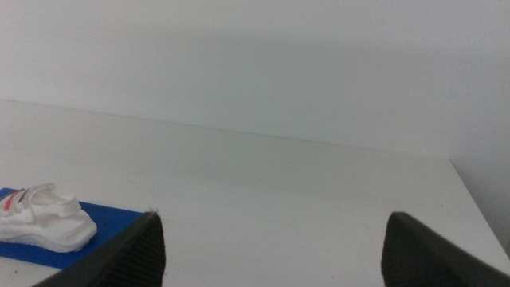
the shoe located at column 42, row 223 horizontal offset from tool tip	Left: 22.1 cm
the shoe located at column 42, row 223 ahead of fingertips along the tool axis	21.2 cm
